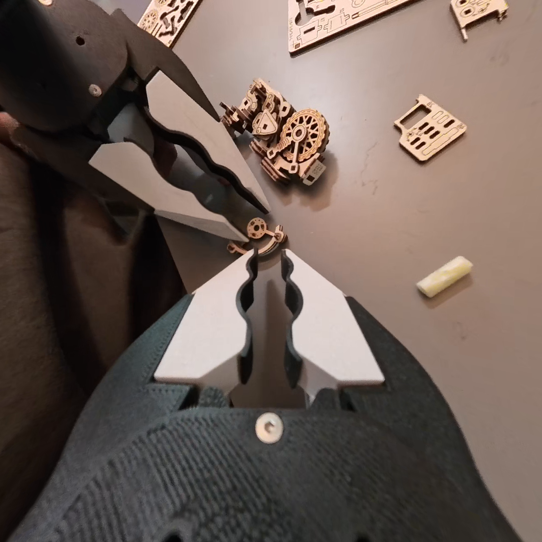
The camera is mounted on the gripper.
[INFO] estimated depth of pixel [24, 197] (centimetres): 19
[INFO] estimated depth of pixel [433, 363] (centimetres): 12
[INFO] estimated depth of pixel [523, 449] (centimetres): 10
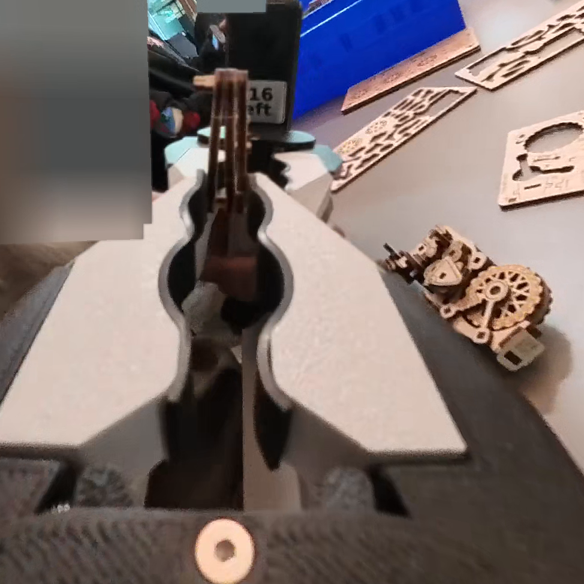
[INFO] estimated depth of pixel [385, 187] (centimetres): 40
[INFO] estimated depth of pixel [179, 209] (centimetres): 11
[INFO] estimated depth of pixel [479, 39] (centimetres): 56
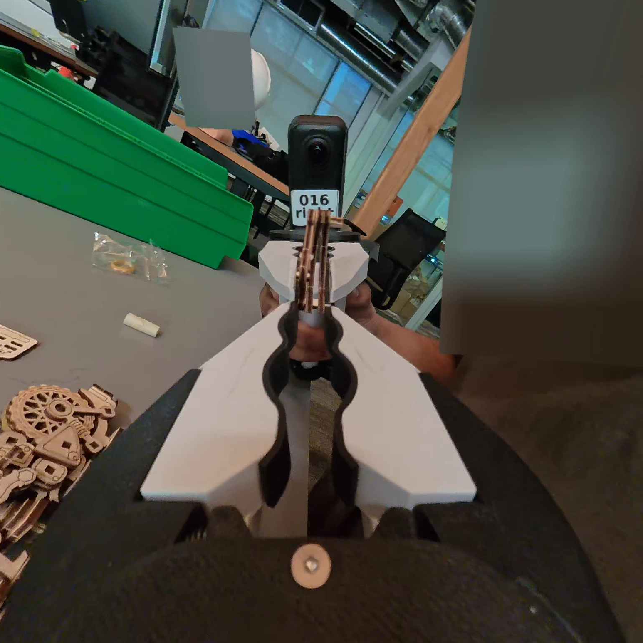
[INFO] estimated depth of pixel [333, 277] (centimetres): 16
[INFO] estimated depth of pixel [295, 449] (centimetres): 25
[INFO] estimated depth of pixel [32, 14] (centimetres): 420
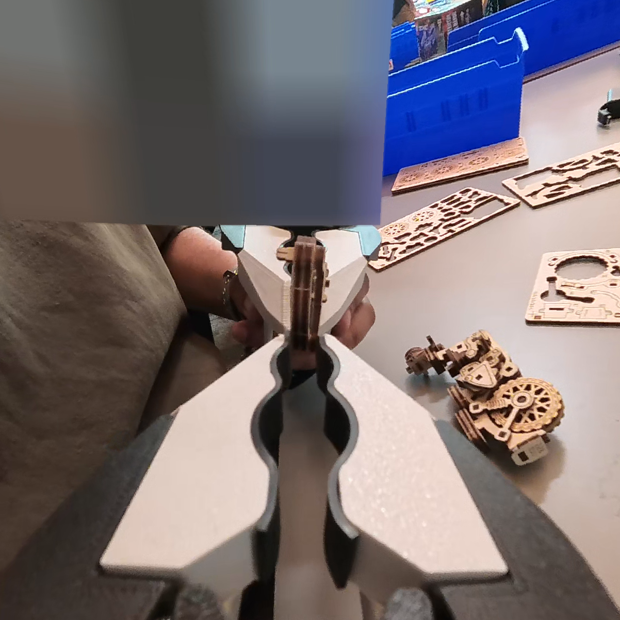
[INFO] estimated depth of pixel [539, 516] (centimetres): 7
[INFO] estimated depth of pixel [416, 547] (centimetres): 6
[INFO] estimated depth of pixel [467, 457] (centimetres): 8
